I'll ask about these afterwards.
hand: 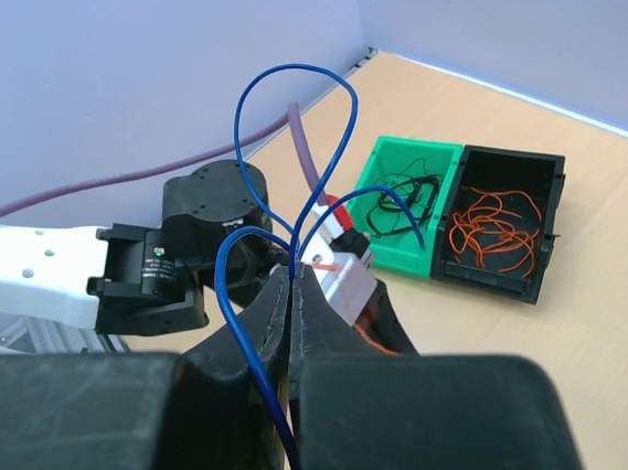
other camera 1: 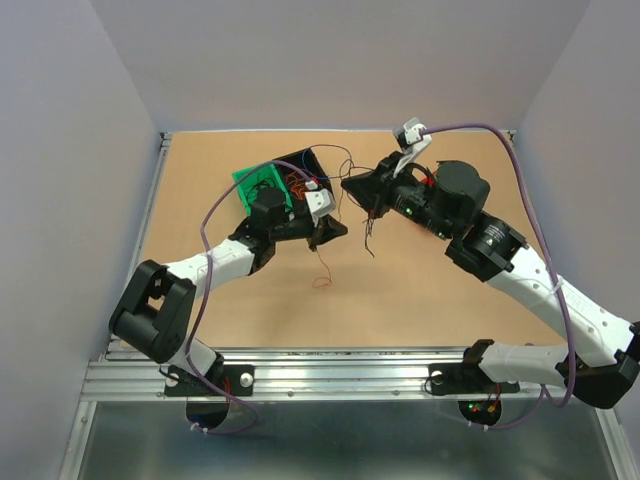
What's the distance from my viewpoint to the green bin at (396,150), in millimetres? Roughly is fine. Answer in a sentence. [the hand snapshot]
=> Its depth is about 617 mm.
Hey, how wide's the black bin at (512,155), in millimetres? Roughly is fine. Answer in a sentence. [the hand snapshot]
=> It measures about 118 mm.
